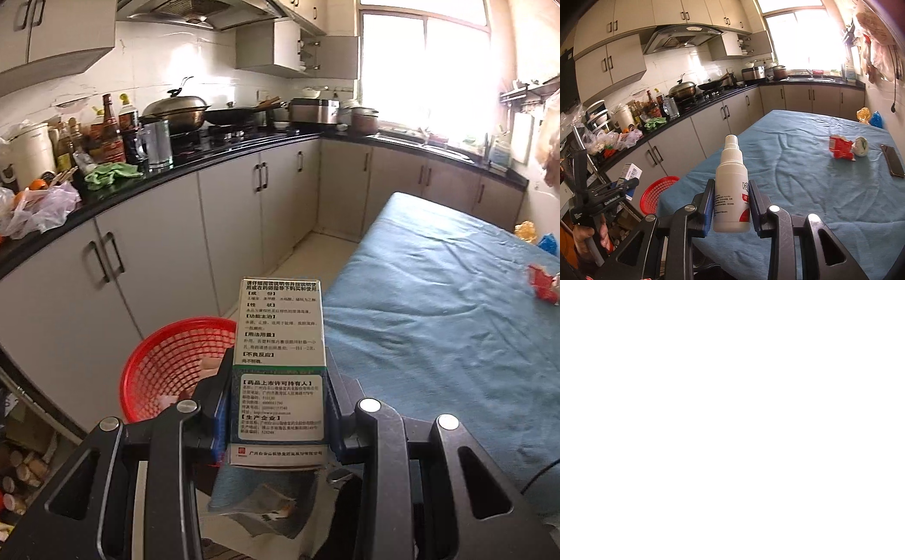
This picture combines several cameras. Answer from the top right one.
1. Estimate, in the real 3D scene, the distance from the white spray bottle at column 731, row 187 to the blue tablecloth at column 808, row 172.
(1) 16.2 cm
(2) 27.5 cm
(2)
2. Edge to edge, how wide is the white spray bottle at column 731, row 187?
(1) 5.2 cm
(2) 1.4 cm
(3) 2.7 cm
(3)
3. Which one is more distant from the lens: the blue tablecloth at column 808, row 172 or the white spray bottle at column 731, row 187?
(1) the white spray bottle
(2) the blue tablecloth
(2)
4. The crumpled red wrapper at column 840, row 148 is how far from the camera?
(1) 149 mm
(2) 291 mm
(2)
